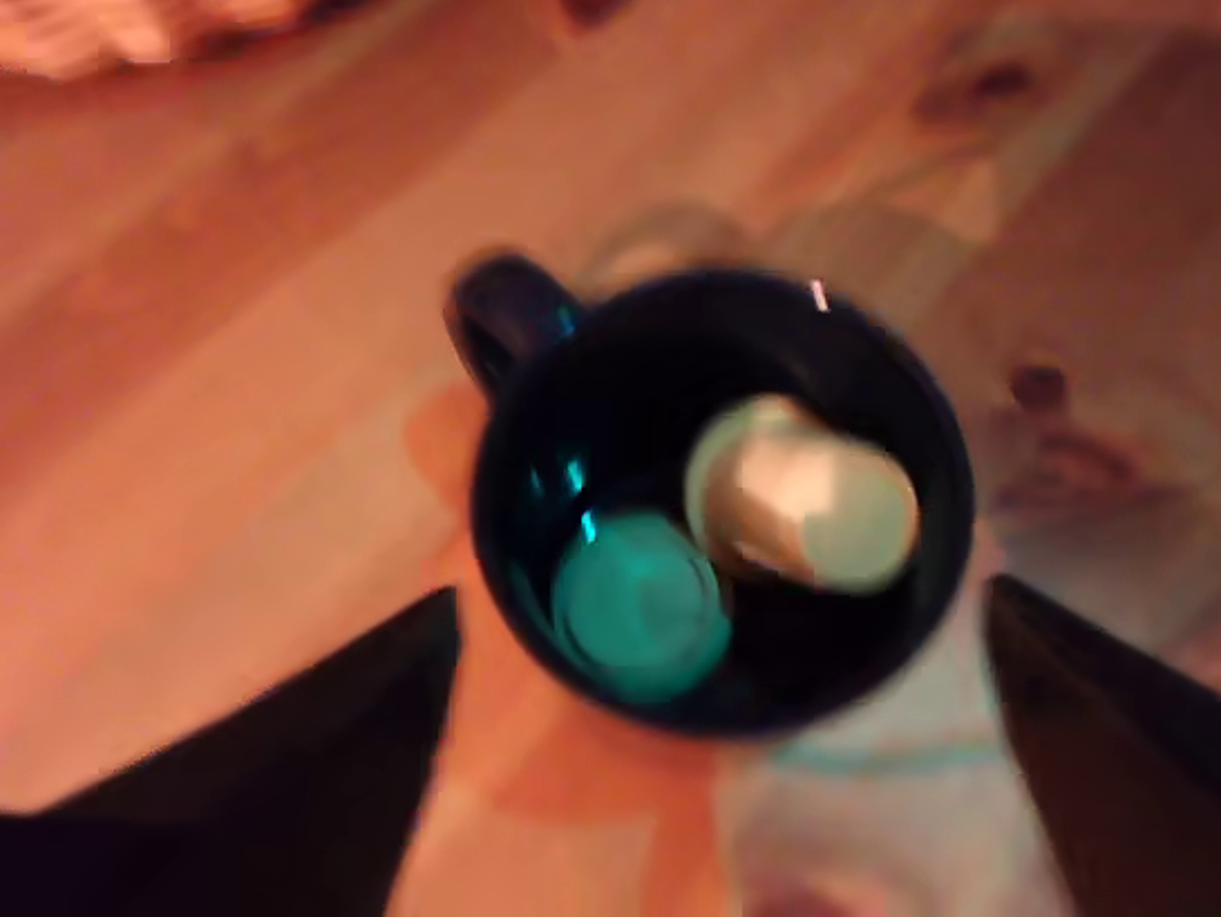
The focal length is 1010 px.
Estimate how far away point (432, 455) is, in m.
0.27
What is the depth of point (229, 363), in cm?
27.5
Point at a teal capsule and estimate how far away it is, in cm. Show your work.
Location: (642, 611)
Endpoints: (572, 539), (708, 675)
Apparent size = sqrt((708 - 572)**2 + (675 - 539)**2) = 192 px
Actual size ~ 3.8 cm
Depth = focal length * actual size / apparent size = 1010 * 3.8 / 192 = 20.0 cm
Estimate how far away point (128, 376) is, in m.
0.27
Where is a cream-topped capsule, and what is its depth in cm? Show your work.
Location: (808, 497)
Endpoints: (767, 568), (839, 434)
Apparent size = sqrt((839 - 767)**2 + (568 - 434)**2) = 152 px
Actual size ~ 2.9 cm
Depth = focal length * actual size / apparent size = 1010 * 2.9 / 152 = 19.3 cm
